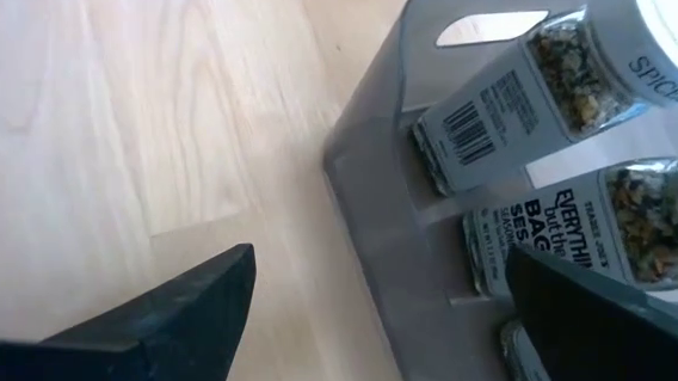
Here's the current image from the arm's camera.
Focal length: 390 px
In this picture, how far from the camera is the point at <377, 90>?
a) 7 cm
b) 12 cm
b
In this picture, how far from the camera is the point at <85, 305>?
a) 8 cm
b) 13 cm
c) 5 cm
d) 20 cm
b
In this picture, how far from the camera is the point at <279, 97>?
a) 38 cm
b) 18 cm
b
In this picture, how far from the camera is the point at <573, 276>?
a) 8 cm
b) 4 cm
a
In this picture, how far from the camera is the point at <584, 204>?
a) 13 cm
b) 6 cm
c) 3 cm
a
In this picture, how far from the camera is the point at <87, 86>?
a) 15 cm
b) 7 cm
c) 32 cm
a
